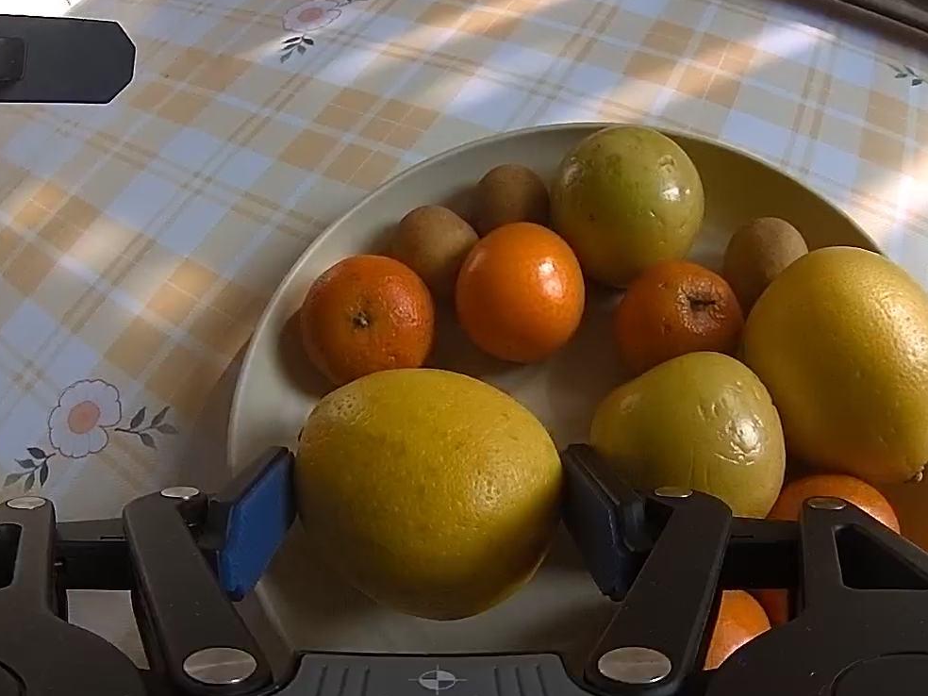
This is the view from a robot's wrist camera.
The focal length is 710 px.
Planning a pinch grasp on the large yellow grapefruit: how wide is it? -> 1.9in, roughly.
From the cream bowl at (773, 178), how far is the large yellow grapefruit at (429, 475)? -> It's about 6.1in.
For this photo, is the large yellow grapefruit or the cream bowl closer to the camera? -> The large yellow grapefruit, it seems.
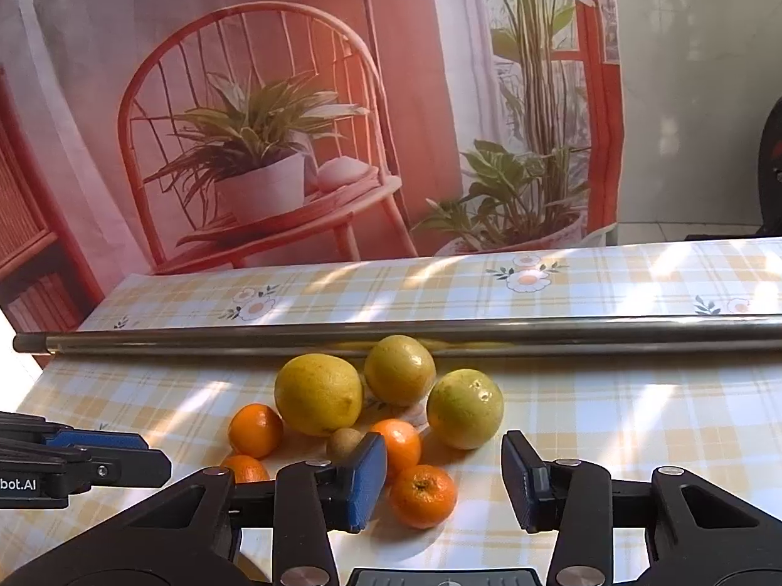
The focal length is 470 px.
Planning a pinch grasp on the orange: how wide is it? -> 1.5in, roughly.
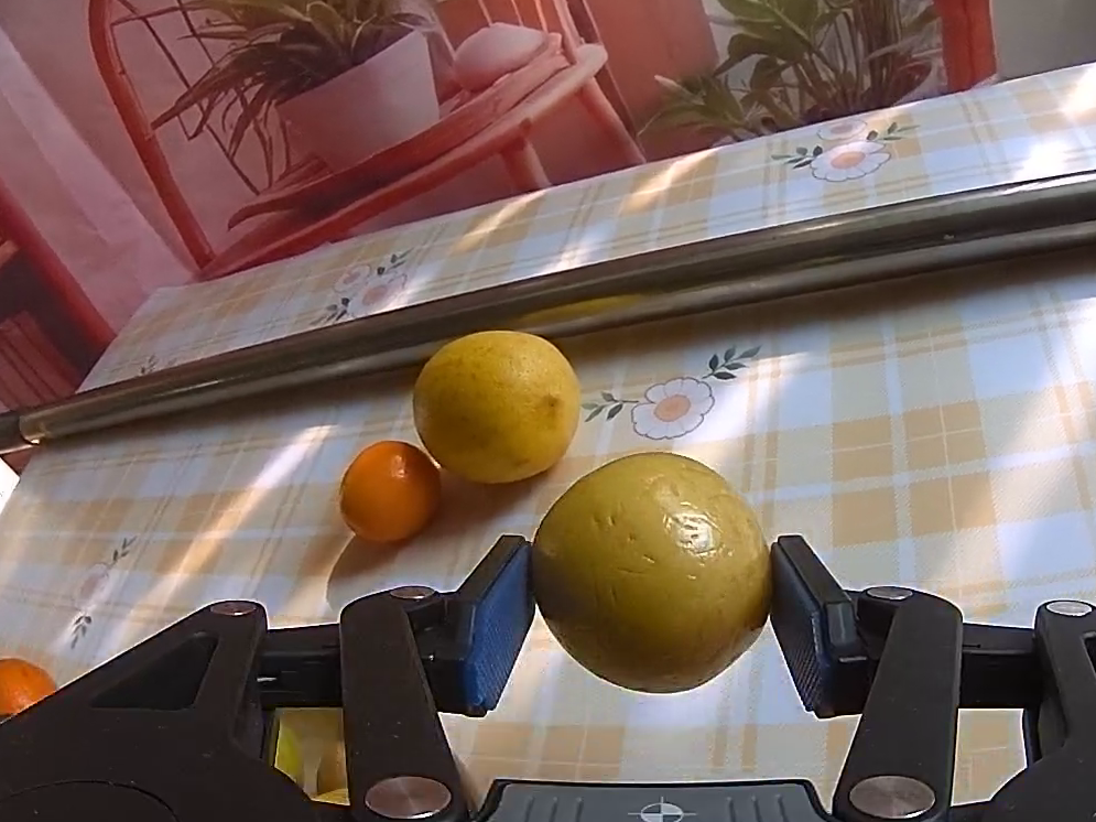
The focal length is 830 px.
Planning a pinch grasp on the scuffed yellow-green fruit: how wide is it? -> 1.4in, roughly.
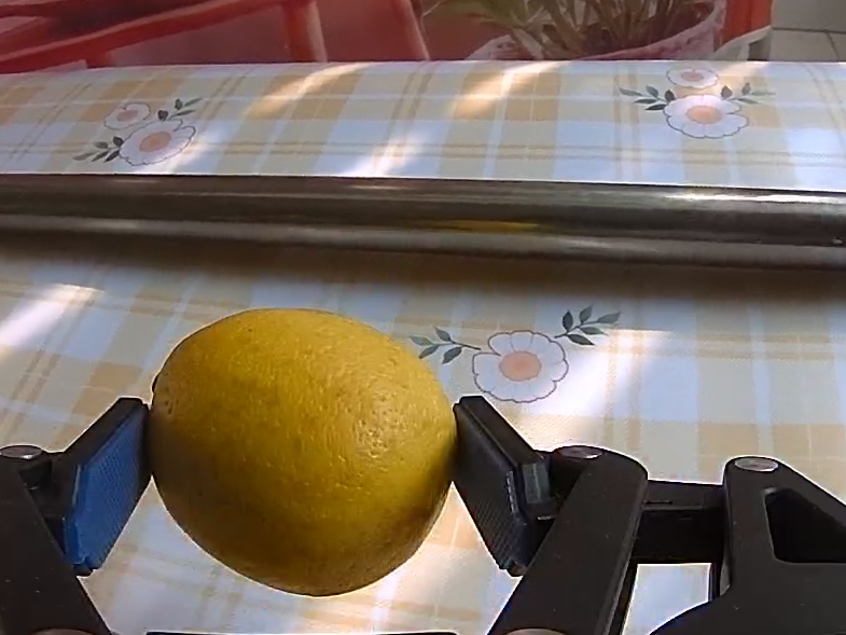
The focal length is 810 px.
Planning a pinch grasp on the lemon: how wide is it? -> 1.9in, roughly.
